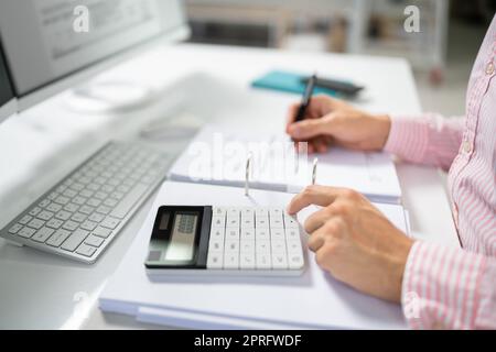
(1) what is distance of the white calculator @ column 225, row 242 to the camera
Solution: 33.0 in
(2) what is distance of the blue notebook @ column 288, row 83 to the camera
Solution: 54.6 in
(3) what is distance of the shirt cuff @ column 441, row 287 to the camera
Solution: 30.6 in
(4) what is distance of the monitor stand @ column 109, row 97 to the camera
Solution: 51.2 in
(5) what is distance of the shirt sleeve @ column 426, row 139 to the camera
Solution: 42.3 in
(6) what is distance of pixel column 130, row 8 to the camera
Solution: 51.3 in
